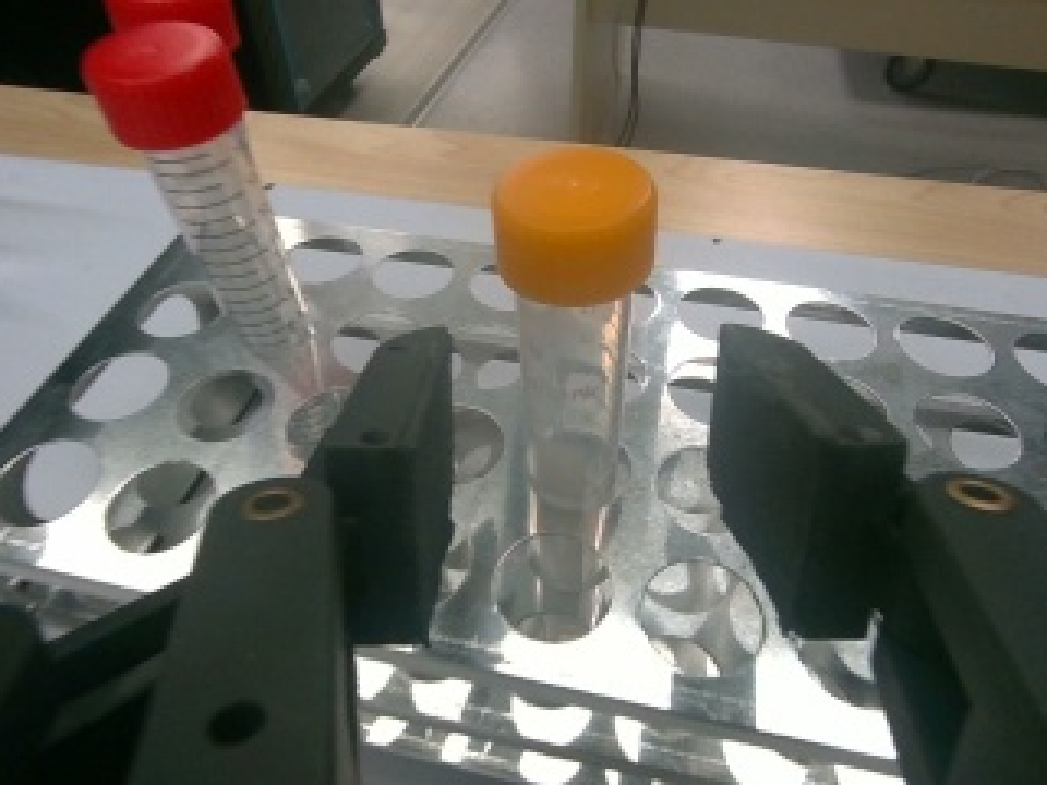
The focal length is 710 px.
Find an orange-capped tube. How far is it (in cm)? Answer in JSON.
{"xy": [574, 345], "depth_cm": 9.7}
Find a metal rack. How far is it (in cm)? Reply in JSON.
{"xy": [986, 407], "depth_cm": 13.1}
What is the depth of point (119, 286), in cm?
27.8
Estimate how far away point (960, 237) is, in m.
0.33
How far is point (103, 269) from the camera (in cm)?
28.5
